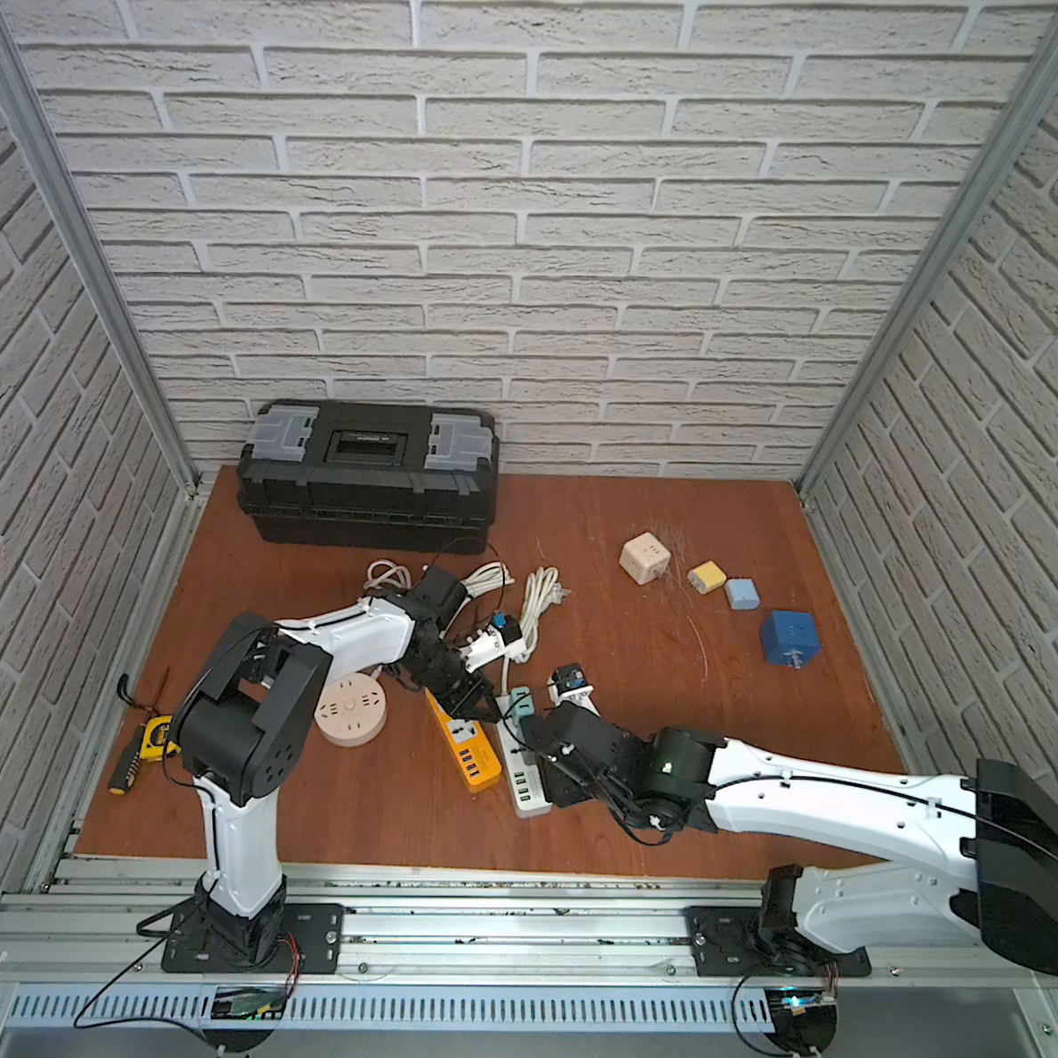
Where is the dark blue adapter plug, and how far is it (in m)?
(789, 639), 0.963 m
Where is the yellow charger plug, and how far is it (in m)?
(705, 578), 1.073 m
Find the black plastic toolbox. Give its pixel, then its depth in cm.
(361, 477), 99.8 cm
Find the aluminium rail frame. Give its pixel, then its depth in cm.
(452, 966), 74.7 cm
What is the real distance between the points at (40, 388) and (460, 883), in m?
0.835
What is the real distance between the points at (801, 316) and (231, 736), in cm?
100.3
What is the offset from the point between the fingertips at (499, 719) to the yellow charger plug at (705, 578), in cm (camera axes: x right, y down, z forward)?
35.1, -18.4, 17.9
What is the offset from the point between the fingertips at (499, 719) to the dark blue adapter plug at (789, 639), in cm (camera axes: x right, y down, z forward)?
43.6, -10.0, 6.9
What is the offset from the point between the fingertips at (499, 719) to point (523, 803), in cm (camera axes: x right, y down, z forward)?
2.8, 9.1, -6.3
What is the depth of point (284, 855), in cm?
81.9
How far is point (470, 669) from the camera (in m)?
0.838
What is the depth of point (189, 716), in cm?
52.6
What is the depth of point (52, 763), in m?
0.876
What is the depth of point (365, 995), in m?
0.723
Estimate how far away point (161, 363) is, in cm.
107.7
